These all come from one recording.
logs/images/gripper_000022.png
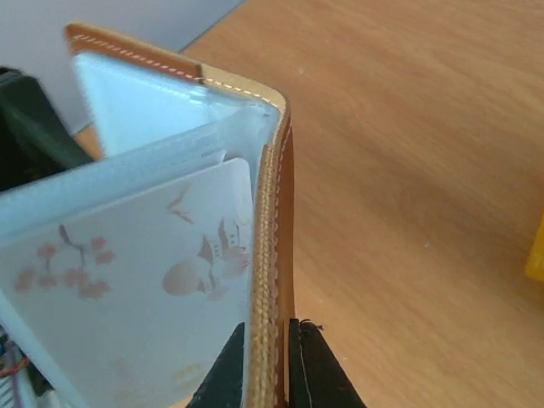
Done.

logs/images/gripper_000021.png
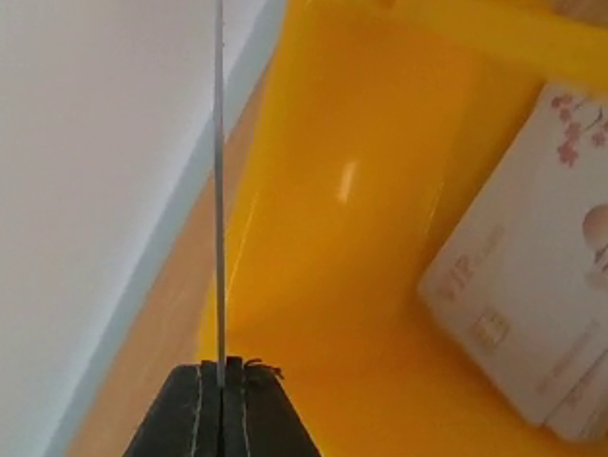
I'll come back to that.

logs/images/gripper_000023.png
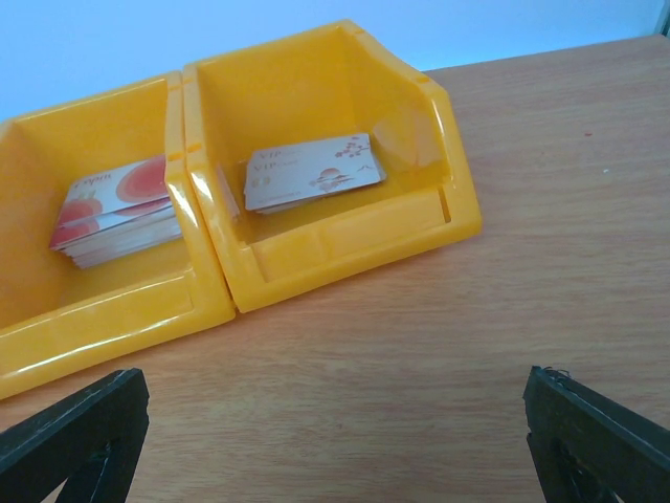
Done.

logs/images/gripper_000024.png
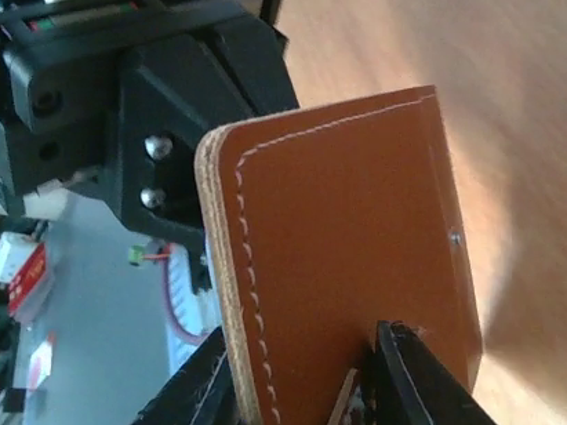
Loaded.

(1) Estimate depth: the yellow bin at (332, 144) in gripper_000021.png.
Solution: 0.209 m.
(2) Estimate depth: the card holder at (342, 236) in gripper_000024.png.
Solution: 0.100 m.
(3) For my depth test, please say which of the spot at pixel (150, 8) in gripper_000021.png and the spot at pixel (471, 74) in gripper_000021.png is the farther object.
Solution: The spot at pixel (150, 8) in gripper_000021.png.
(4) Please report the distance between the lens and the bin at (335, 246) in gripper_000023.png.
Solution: 0.186 m.
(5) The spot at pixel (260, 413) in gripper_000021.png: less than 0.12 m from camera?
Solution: Yes.
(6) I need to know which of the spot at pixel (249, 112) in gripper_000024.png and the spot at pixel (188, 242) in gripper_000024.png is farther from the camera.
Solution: The spot at pixel (188, 242) in gripper_000024.png.
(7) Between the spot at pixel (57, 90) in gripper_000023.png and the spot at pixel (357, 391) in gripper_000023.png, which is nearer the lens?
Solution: The spot at pixel (357, 391) in gripper_000023.png.
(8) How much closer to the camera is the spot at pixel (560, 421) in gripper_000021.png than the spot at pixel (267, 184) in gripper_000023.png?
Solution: 0.056 m.
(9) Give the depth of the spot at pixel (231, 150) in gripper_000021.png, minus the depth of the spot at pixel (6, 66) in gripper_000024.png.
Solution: 0.228 m.
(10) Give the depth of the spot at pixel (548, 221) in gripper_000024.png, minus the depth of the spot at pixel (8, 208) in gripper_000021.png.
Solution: -0.151 m.
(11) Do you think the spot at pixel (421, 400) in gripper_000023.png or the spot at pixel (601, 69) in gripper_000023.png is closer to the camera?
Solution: The spot at pixel (421, 400) in gripper_000023.png.
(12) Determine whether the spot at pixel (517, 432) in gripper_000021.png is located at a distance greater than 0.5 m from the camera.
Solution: No.
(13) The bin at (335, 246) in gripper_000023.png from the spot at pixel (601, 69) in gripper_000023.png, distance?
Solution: 0.301 m.
